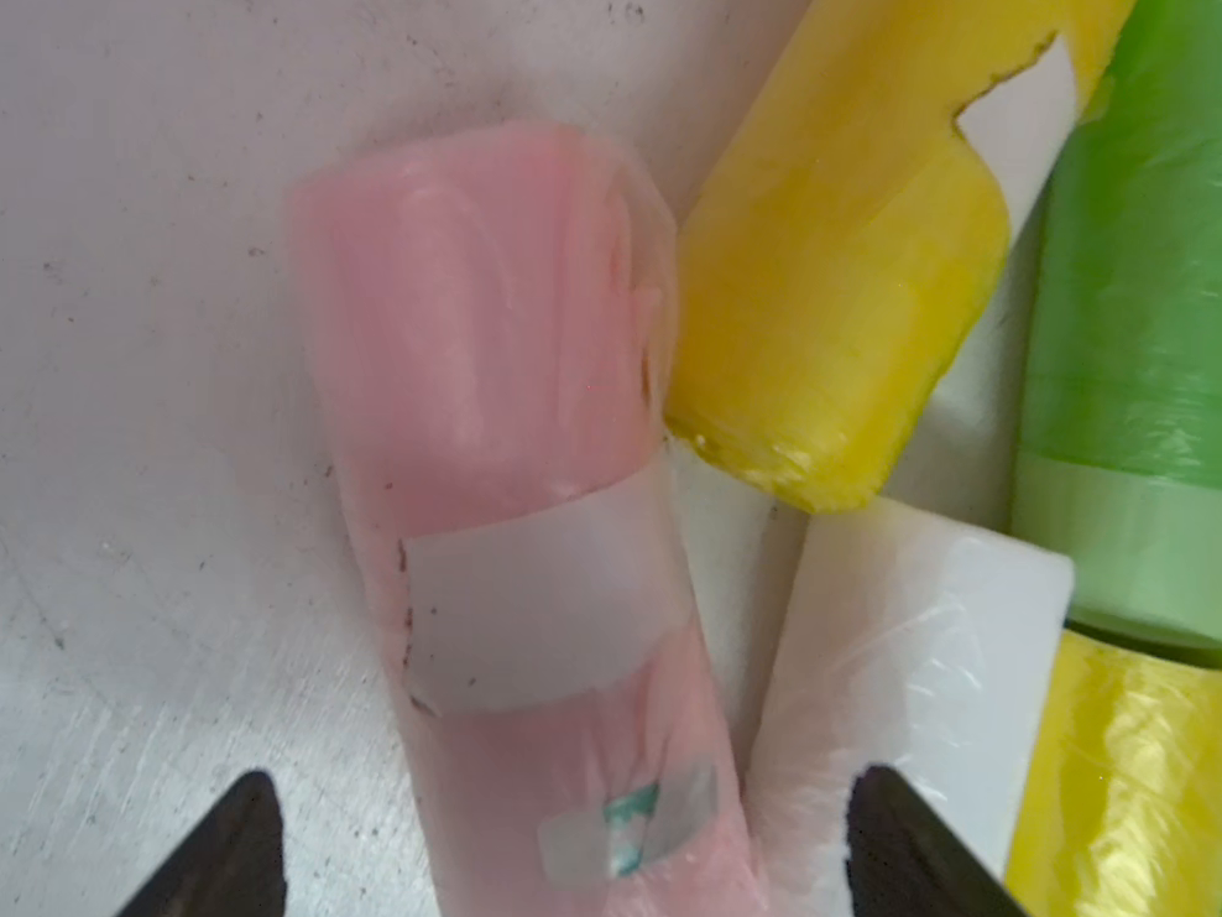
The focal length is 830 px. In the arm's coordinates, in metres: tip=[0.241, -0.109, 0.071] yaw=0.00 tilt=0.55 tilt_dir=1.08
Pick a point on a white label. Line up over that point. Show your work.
White label: at (547, 600)
Going straight down, the gripper lands at: (521, 758)
Gap right in the picture ≈ 0.003 m
Gap up in the picture ≈ 0.020 m
Picture right, in the arm's axes = (cos(yaw), sin(yaw)) = (cos(0.00), sin(0.00)) = (1.000, 0.000)
Picture up, in the arm's axes = (-sin(yaw), cos(yaw)) = (0.000, 1.000)
Move = gap right × picture right + gap up × picture up = 0.003 × (1.000, 0.000) + 0.020 × (0.000, 1.000) = (0.003, 0.020) m
New position = tip + move = (0.241, -0.109) + (0.003, 0.020) = (0.244, -0.089) m
Length of the move = √(0.003² + 0.020²) = 0.02022 m
Lined up before moving (within 0.02 m)? 0.02022 ≥ 0.02, so no
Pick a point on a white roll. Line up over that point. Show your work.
White roll: at (927, 605)
Going straight down, the gripper lands at: (521, 758)
Gap right in the picture ≈ 0.072 m
Gap up in the picture ≈ 0.011 m
Picture right, in the arm's axes = (cos(yaw), sin(yaw)) = (cos(0.00), sin(0.00)) = (1.000, 0.000)
Picture up, in the arm's axes = (-sin(yaw), cos(yaw)) = (0.000, 1.000)
Move = gap right × picture right + gap up × picture up = 0.072 × (1.000, 0.000) + 0.011 × (0.000, 1.000) = (0.072, 0.011) m
New position = tip + move = (0.241, -0.109) + (0.072, 0.011) = (0.313, -0.098) m
Length of the move = √(0.072² + 0.011²) = 0.073 m
Lined up before moving (within 0.02 m)? 0.073 ≥ 0.02, so no
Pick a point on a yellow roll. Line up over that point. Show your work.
Yellow roll: at (877, 177)
Going straight down, the gripper lands at: (521, 758)
Gap right in the picture ≈ 0.057 m
Gap up in the picture ≈ 0.076 m
Picture right, in the arm's axes = (cos(yaw), sin(yaw)) = (cos(0.00), sin(0.00)) = (1.000, 0.000)
Picture up, in the arm's axes = (-sin(yaw), cos(yaw)) = (0.000, 1.000)
Move = gap right × picture right + gap up × picture up = 0.057 × (1.000, 0.000) + 0.076 × (0.000, 1.000) = (0.057, 0.076) m
New position = tip + move = (0.241, -0.109) + (0.057, 0.076) = (0.298, -0.033) m
Length of the move = √(0.057² + 0.076²) = 0.095 m
Lined up before moving (within 0.02 m)? 0.095 ≥ 0.02, so no
